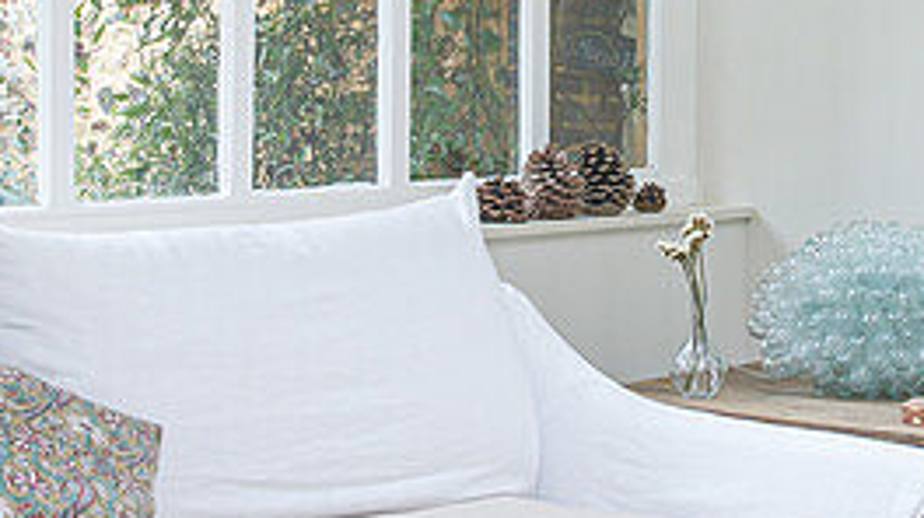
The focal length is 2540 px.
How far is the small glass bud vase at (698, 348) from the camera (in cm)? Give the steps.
Endpoints: (703, 253), (687, 399)
Real size ≈ 27.1 cm
Apparent size = √((703 - 687)² + (399 - 253)²) = 147 px
Depth = focal length × real size / apparent size = 2540 × 27.1 / 147 = 468.3 cm
